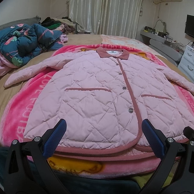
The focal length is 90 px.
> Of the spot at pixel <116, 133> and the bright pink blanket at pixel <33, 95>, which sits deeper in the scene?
The bright pink blanket at pixel <33, 95>.
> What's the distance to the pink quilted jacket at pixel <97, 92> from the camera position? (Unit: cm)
26.7 cm.
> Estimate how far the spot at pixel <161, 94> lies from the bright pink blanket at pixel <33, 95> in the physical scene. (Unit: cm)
49.0 cm.
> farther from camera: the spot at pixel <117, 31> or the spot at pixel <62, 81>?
The spot at pixel <117, 31>.
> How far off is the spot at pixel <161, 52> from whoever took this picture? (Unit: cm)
147.7 cm.
